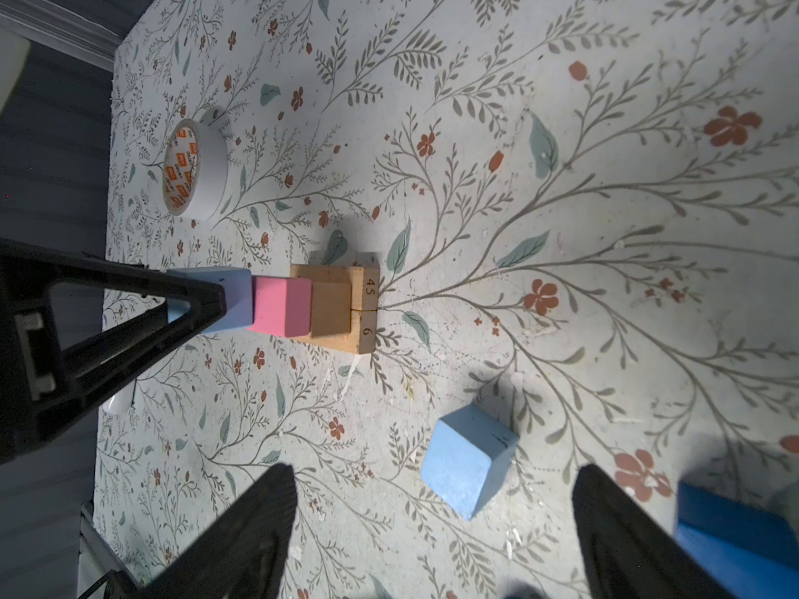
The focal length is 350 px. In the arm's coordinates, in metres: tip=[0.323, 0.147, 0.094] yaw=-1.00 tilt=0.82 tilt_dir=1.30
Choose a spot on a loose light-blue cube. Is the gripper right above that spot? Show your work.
Loose light-blue cube: at (468, 468)
Spot straight below the gripper: (537, 414)
Gap right in the image ≈ -0.020 m
Gap up in the image ≈ -0.017 m
Image right, in the arm's axes = (cos(yaw), sin(yaw)) = (cos(-1.00), sin(-1.00)) = (0.540, -0.841)
Image up, in the arm's axes = (-sin(yaw), cos(yaw)) = (0.841, 0.540)
Move = gap right × image right + gap up × image up = -0.020 × (0.540, -0.841) + (-0.017) × (0.841, 0.540) = (-0.025, 0.008) m
New position = tip + move = (0.323, 0.147) + (-0.025, 0.008) = (0.298, 0.155) m
Length of the move = √((-0.025)² + 0.008²) = 0.026 m
Lined up (within 0.02 m)? 0.026 ≥ 0.02, so no
